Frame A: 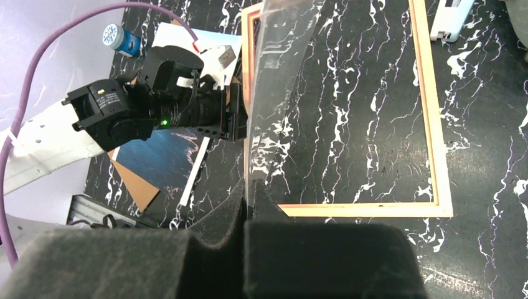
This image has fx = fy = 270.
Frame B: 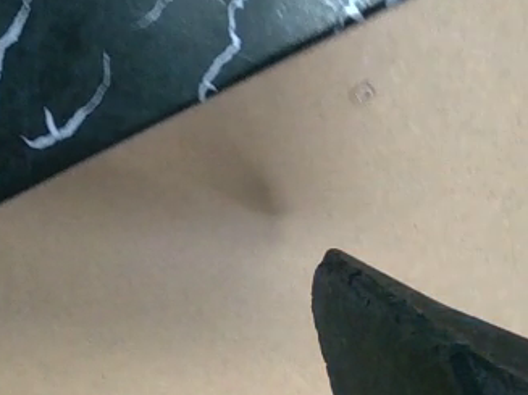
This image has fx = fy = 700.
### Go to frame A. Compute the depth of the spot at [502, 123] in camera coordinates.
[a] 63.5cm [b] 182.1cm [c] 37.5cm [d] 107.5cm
[c]

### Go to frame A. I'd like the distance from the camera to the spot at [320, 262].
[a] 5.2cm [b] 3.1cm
[b]

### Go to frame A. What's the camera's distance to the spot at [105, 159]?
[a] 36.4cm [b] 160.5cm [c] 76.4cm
[c]

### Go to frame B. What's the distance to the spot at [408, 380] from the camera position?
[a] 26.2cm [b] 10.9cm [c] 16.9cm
[b]

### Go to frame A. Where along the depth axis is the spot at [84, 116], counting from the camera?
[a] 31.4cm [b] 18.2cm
[a]

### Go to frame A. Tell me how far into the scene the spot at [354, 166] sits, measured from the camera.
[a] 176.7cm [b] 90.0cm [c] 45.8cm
[c]

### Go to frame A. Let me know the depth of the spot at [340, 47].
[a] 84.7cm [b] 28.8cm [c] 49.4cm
[c]

